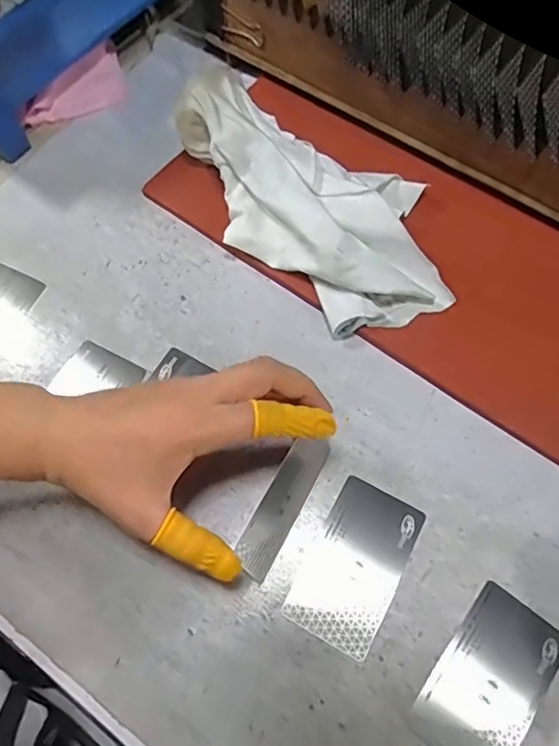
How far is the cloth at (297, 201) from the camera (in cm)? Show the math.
Opposite edges: (183, 88), (443, 311)
Physical size ≈ 23.5 cm
Size in the image = sqrt((443 - 183)^2 + (311 - 88)^2) = 343 px
Focal length ≈ 540 px
Depth = focal length * physical size / size in the image = 540 * 23.5 / 343 = 37.0 cm
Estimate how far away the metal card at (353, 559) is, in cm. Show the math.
Opposite edges: (391, 495), (319, 639)
Physical size ≈ 9.0 cm
Size in the image = sqrt((391 - 319)^2 + (639 - 495)^2) = 161 px
Depth = focal length * physical size / size in the image = 540 * 9.0 / 161 = 30.2 cm
